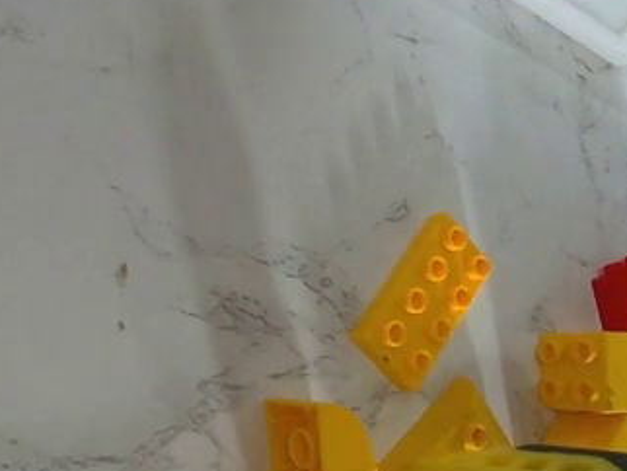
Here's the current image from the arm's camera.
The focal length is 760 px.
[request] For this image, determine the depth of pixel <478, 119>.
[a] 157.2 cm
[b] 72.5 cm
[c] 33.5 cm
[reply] [c] 33.5 cm
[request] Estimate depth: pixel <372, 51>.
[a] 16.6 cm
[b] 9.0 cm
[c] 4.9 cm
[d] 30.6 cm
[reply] [d] 30.6 cm
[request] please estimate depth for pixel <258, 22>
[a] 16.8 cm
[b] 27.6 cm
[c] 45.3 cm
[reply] [b] 27.6 cm
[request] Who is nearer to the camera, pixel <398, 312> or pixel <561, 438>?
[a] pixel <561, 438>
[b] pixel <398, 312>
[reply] [b] pixel <398, 312>
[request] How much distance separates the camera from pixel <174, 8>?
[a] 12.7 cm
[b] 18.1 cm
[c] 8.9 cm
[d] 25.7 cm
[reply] [d] 25.7 cm
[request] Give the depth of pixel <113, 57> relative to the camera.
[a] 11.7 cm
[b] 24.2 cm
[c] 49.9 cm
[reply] [b] 24.2 cm
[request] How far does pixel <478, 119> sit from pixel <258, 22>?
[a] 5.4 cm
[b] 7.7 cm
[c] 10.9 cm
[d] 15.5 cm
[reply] [c] 10.9 cm
